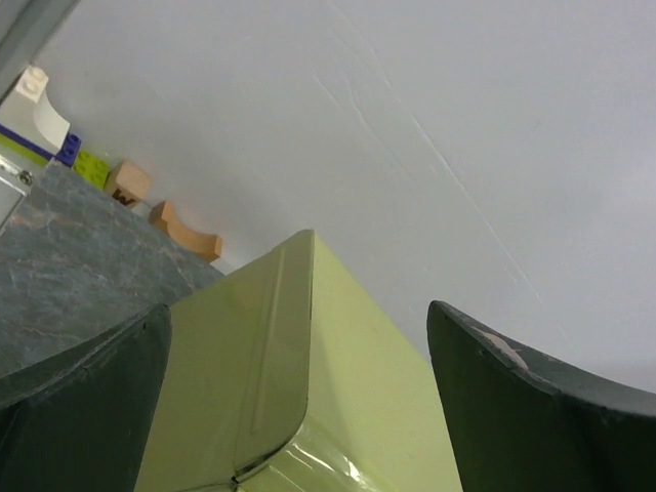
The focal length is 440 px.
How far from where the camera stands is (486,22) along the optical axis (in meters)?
0.316

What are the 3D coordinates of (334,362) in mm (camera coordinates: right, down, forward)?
(3, 50, 192)

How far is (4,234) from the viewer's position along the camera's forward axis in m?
0.286

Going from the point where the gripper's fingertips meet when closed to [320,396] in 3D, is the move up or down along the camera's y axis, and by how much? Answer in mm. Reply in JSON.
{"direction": "down", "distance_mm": 37}

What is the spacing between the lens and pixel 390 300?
555 millimetres

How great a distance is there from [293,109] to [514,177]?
0.702 feet

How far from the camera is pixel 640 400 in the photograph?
64 millimetres

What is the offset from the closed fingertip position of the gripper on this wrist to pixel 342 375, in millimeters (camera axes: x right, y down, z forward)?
(17, 37, 44)

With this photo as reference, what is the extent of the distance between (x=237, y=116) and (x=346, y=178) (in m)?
0.115

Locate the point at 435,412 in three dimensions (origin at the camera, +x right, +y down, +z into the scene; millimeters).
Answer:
(64, 101, 271)

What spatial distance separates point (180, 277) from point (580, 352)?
57.1 cm

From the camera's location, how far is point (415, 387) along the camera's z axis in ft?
0.875

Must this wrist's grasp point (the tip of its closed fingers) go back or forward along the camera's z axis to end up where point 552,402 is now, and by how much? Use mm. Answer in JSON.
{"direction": "back", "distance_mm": 73}

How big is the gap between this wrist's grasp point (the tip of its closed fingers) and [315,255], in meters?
0.092

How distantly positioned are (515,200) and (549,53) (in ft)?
0.473

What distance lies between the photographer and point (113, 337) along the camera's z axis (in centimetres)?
10.2

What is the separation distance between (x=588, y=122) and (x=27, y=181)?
0.454m

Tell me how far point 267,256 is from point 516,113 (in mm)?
243

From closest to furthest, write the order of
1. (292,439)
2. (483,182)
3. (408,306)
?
(292,439)
(483,182)
(408,306)

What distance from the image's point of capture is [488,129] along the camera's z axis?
381mm

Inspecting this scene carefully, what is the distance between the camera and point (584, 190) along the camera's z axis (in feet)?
1.416

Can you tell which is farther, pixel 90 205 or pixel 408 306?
pixel 408 306

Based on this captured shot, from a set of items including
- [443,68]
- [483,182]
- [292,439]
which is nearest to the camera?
[292,439]

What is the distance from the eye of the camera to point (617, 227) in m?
0.470

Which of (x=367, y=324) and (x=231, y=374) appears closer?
(x=231, y=374)

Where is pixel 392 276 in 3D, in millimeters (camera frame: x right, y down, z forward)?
(74, 35, 521)

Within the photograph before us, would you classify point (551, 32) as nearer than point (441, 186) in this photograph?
Yes
